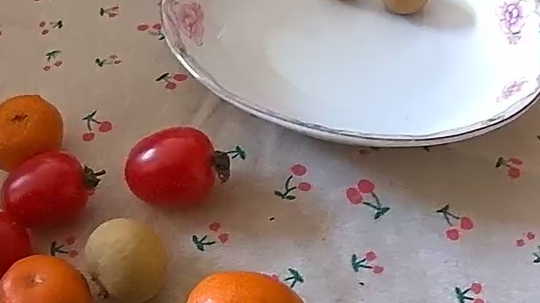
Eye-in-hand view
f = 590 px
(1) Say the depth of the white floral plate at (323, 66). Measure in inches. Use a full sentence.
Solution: In camera coordinates, the white floral plate at (323, 66) has a depth of 11 in.
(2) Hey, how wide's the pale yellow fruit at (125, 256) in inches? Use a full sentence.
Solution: Side to side, the width of the pale yellow fruit at (125, 256) is about 1 in.
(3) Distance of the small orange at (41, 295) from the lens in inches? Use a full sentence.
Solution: The estimated depth of the small orange at (41, 295) from the camera is 7 in.
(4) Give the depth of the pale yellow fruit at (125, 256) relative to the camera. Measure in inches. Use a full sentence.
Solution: The pale yellow fruit at (125, 256) has a depth from the camera of 8 in.
